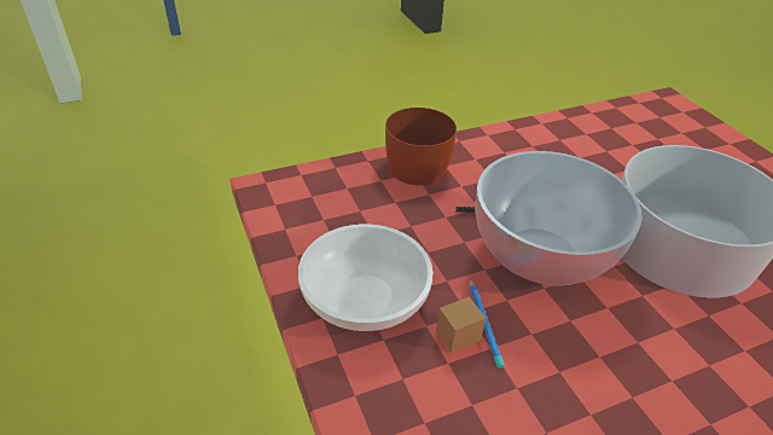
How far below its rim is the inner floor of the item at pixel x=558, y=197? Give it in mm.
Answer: 83 mm
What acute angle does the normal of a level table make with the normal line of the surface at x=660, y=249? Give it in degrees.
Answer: 88 deg
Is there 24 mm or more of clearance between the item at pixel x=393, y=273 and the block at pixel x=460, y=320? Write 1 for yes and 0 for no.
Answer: 0
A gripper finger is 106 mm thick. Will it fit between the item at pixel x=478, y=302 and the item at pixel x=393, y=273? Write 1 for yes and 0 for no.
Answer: 0
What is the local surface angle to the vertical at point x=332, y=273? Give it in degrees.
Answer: 60 deg
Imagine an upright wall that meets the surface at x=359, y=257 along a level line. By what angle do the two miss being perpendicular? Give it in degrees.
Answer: 33 deg
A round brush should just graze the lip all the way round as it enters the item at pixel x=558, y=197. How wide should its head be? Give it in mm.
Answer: 161 mm
